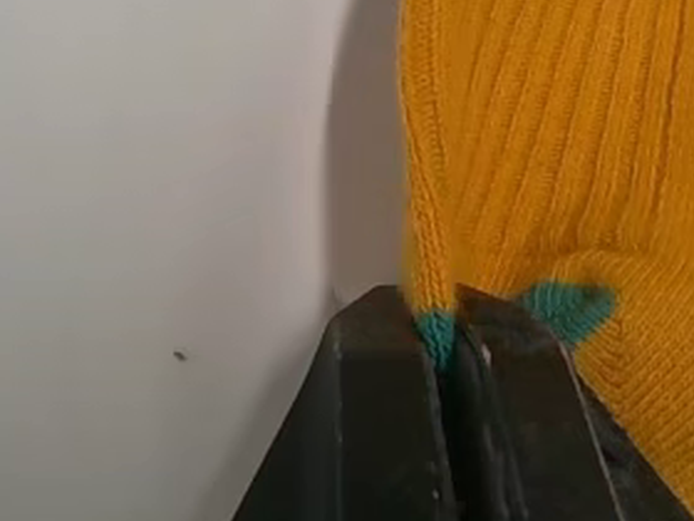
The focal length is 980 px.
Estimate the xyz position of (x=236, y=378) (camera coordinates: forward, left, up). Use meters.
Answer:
(0.096, 0.011, -0.011)

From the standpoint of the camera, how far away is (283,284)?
0.326 ft

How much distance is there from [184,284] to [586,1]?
5.4cm

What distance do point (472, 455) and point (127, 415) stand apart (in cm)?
3.7

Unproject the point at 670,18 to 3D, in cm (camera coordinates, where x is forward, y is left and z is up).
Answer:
(11.1, -3.7, 2.8)

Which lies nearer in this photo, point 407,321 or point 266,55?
point 407,321

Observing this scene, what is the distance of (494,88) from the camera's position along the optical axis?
0.104 m

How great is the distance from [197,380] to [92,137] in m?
0.028

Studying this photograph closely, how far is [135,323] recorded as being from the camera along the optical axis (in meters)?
0.096

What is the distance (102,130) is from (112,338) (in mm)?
22

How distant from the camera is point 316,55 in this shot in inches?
4.24

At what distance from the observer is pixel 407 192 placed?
9.8 cm

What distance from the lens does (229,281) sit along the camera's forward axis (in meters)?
0.099

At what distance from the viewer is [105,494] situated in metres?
0.091

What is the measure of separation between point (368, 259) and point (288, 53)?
0.025m

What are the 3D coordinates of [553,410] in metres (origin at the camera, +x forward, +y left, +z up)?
(0.073, -0.015, -0.011)

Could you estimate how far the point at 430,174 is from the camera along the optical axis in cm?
9.7

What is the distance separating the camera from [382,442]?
68mm
